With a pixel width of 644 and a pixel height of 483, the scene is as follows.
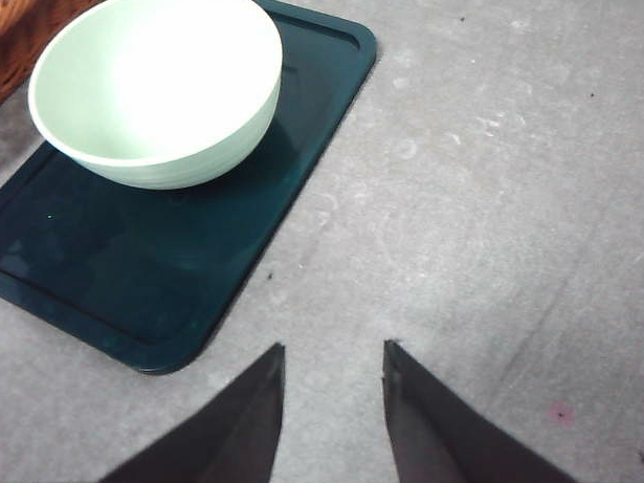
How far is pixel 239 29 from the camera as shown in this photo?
0.276 m

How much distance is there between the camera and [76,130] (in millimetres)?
257

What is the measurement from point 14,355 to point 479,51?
1.114 feet

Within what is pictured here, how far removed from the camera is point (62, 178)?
295mm

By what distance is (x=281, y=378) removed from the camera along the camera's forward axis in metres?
0.108

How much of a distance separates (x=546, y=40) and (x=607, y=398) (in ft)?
0.801

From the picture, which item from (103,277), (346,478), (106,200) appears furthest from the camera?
(106,200)

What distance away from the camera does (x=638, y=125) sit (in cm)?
29.3

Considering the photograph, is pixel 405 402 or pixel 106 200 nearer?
pixel 405 402

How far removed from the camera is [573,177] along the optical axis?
27.8 centimetres

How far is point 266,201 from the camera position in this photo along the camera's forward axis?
279mm

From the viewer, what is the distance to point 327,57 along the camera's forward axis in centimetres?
33.2

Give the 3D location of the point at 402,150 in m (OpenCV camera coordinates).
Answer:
(0.050, -0.057, 0.295)

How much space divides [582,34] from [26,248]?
0.386 meters

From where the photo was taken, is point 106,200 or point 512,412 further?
point 106,200

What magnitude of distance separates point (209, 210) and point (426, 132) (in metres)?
0.143

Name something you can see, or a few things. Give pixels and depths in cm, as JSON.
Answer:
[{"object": "dark tray", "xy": [114, 278], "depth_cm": 26.0}, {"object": "green bowl", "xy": [156, 88], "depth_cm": 29.9}]

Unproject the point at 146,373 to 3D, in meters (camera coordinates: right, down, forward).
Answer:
(-0.087, 0.066, 0.238)
